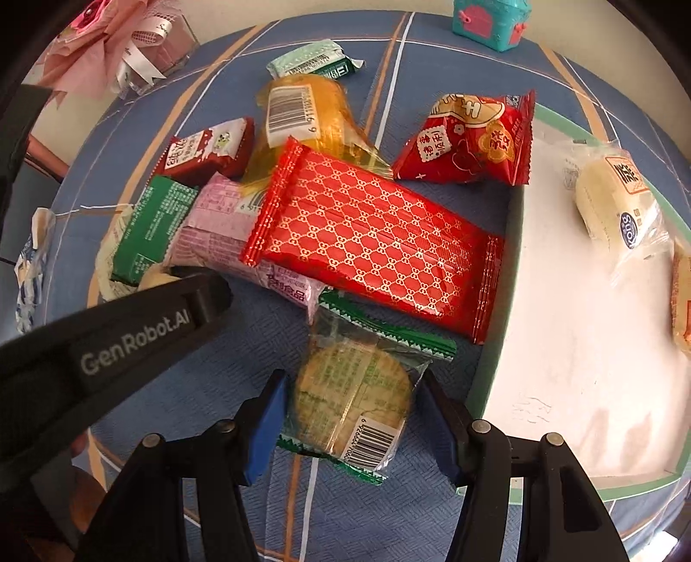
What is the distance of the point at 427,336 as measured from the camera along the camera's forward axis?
109 mm

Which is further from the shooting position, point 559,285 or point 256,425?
point 559,285

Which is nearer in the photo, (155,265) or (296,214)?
(296,214)

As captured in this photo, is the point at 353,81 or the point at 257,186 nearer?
the point at 257,186

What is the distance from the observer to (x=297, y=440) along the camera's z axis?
0.10 m

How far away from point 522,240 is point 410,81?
0.528 ft

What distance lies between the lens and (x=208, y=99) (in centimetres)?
18.1

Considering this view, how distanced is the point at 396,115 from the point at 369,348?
154 mm

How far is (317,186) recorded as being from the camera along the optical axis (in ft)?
0.32

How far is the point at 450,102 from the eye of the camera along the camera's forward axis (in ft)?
0.31

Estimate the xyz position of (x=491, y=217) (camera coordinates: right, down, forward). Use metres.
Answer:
(0.079, -0.049, 0.128)

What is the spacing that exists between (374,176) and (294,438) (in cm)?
11.9

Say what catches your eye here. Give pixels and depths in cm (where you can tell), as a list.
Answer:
- pale wrapped cake (618, 208)
- green-rimmed white tray (562, 329): 11.1 cm
- red gold-patterned packet (372, 238): 10.4 cm

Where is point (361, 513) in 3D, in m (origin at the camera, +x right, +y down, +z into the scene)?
(0.006, 0.110, 0.108)

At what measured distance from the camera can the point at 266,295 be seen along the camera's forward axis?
136mm

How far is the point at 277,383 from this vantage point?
9.9 cm

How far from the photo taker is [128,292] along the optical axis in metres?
0.11

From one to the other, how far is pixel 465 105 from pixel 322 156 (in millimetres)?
72
